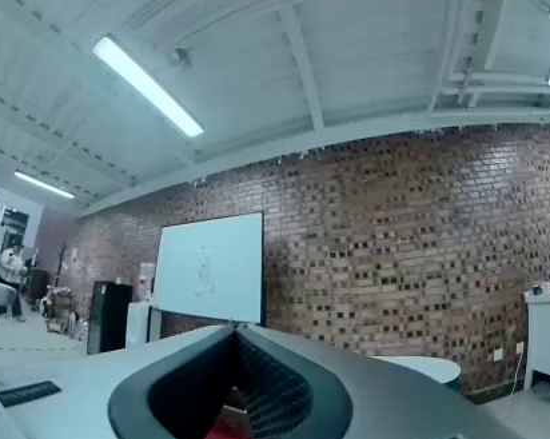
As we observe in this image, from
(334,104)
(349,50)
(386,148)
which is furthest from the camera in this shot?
(334,104)

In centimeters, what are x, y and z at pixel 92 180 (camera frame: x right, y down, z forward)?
(-369.6, -83.0, 308.6)

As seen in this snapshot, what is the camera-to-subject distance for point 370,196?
188.1 centimetres

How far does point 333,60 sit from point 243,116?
118.3 centimetres

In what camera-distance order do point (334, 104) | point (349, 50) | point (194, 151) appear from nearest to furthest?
point (349, 50), point (334, 104), point (194, 151)

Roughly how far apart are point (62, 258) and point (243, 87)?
5417 mm

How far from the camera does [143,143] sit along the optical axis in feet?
8.110

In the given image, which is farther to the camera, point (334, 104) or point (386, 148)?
point (334, 104)

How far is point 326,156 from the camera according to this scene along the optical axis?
215.6 centimetres

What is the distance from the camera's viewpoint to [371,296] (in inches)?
62.93

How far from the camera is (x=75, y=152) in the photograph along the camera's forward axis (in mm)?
2180

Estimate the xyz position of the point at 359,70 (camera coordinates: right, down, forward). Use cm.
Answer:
(92.0, -150.8, 178.0)

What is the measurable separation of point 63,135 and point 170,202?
2057 mm

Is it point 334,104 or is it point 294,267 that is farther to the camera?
point 334,104

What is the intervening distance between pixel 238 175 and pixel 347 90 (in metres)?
1.609

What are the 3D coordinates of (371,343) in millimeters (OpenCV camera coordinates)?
(824, 999, 1474)

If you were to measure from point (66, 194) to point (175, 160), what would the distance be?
9.585ft

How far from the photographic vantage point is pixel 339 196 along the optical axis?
1964 mm

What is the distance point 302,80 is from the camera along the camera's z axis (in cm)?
173.5

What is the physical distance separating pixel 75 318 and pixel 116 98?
3691 mm

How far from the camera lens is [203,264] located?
1.773 metres

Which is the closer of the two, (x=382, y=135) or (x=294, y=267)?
(x=294, y=267)

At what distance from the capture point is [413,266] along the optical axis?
5.190ft
